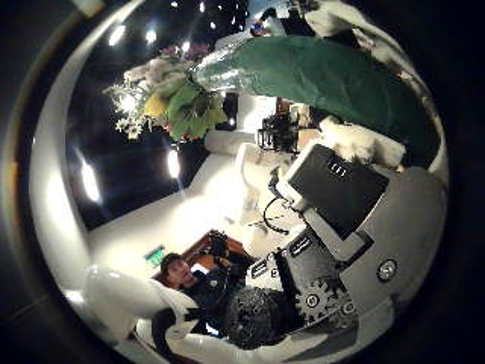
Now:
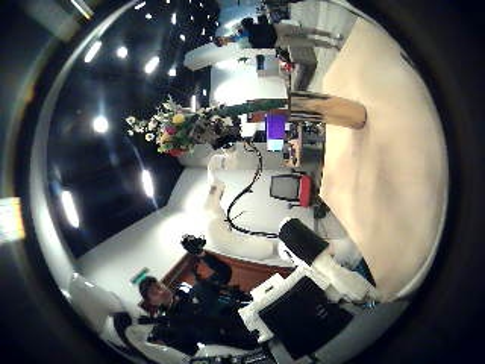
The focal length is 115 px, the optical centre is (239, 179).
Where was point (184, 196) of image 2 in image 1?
[208, 179]
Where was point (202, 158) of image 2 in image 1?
[228, 146]
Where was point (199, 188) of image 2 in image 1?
[223, 173]
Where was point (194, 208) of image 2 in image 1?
[217, 192]
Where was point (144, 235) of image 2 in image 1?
[165, 213]
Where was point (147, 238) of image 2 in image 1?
[168, 216]
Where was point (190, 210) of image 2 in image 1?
[212, 193]
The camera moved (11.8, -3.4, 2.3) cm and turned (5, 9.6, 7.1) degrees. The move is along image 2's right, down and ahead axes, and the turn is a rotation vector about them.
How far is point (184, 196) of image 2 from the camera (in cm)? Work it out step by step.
In image 1: (208, 179)
Lens distortion: small
Corrected for the turn = (208, 179) rotated by (-5, -9.6, -7.1) degrees = (187, 195)
Parallax in x = 187 - 184 = 3 px, too small to triangulate
Depth ≈ 263.6 cm
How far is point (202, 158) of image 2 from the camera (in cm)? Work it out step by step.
In image 1: (228, 146)
Lens distortion: small
Corrected for the turn = (228, 146) rotated by (-5, -9.6, -7.1) degrees = (205, 159)
Parallax in x = 205 - 202 = 3 px, too small to triangulate
Depth ≈ 292.3 cm
